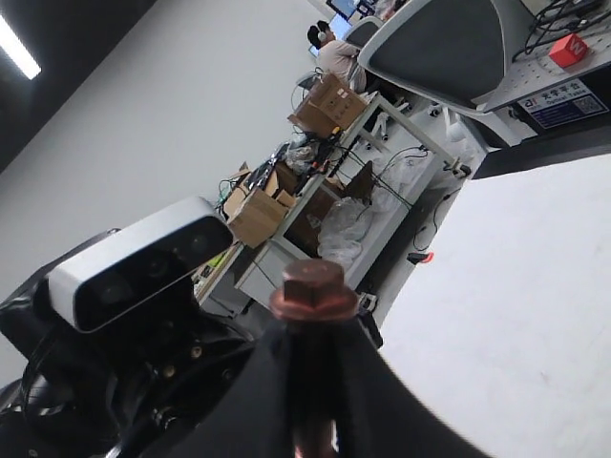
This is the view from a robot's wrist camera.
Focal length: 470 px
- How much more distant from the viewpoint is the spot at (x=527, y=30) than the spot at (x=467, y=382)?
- Around 0.55m
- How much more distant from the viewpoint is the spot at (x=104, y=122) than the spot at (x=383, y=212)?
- Around 1.37m
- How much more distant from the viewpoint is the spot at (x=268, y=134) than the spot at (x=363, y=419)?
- Around 3.83m
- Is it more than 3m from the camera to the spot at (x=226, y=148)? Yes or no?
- Yes
